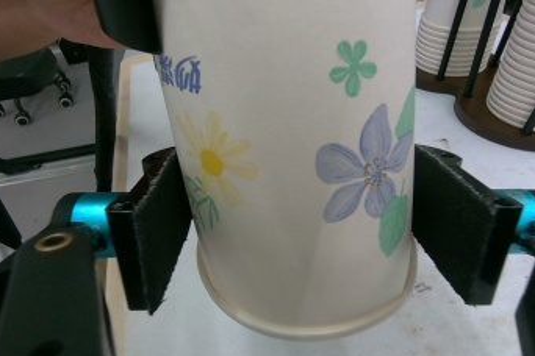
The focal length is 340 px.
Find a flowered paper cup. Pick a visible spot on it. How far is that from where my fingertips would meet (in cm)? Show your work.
Where the fingertips would meet: at (297, 206), depth ≈ 11.2 cm
Flowered paper cup: at (285, 72), depth ≈ 6.6 cm
Ahead = object depth − fingertip depth = 6.6 − 11.2 = -4.6 cm
Right of the fingertips ≈ -0.6 cm
Down from the fingertips ≈ -2.9 cm
Distance = √(ahead² + right² + down²) = √((-4.6)² + (-0.6)² + (-2.9)²) = 5.5 cm
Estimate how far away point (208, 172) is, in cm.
8.1
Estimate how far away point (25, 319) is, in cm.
5.1
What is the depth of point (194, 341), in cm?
17.6
